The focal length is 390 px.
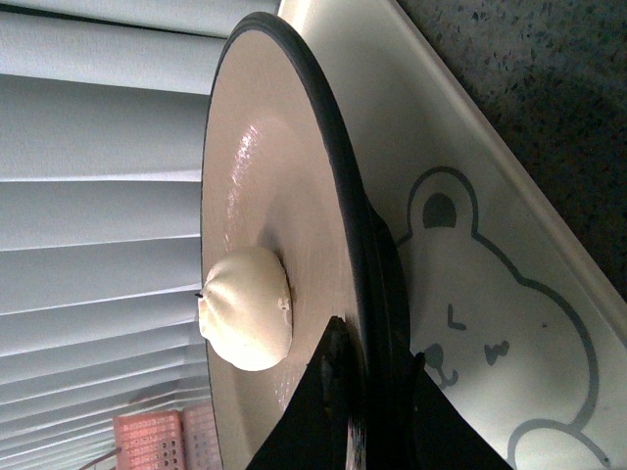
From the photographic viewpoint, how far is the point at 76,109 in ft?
1.116

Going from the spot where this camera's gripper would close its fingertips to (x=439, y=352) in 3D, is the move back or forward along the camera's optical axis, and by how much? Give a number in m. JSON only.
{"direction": "forward", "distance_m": 0.039}

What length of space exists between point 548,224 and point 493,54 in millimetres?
53

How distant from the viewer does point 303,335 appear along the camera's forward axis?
0.157 metres

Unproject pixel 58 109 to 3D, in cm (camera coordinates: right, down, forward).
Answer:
(-22.1, -11.3, 33.4)

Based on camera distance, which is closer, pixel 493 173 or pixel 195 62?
pixel 493 173

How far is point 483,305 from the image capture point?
119mm

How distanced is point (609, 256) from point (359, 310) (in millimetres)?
63

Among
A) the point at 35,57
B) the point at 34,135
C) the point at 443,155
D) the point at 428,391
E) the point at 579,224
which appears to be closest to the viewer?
the point at 428,391

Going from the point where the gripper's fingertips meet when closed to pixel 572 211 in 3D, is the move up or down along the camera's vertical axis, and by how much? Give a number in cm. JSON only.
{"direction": "up", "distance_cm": 3.0}

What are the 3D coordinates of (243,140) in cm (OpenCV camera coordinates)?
(-3.4, -4.9, 19.1)

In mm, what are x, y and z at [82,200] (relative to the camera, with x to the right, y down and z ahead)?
(-258, -44, 433)

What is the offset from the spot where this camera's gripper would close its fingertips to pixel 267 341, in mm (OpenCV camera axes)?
(-27, 20, 61)

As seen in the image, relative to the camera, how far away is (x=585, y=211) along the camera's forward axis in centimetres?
9.4

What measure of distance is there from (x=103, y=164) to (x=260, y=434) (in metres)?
0.290

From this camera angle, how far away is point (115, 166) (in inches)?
14.43

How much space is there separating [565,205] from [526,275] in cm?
2.1

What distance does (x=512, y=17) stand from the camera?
107mm

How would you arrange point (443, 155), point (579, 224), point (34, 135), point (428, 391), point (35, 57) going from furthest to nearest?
point (34, 135) → point (35, 57) → point (443, 155) → point (579, 224) → point (428, 391)

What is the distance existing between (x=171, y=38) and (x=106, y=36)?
0.147 ft

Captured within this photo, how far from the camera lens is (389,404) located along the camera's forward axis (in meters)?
0.070

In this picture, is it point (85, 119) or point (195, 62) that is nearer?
point (195, 62)

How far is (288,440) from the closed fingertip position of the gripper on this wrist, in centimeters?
4.3

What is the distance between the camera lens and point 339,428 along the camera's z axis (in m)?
0.064

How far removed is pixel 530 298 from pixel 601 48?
0.203 ft

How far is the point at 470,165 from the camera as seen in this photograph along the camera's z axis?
0.391ft

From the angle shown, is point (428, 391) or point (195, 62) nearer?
point (428, 391)
